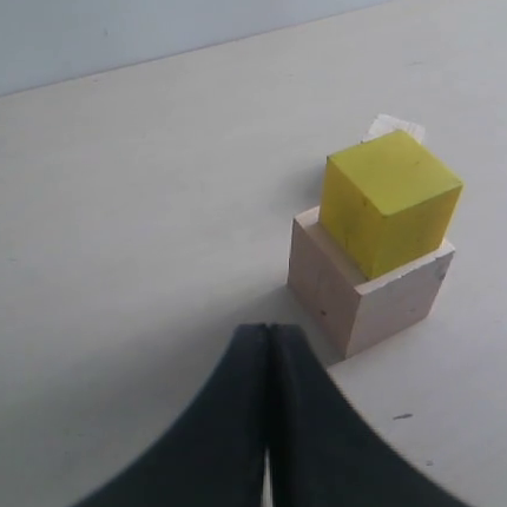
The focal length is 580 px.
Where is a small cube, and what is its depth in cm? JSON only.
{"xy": [360, 310], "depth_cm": 37.4}
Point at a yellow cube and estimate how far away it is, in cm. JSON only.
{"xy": [389, 192], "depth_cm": 33.5}
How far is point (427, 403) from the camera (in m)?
0.397
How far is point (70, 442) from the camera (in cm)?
36.8
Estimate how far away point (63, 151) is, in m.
0.560
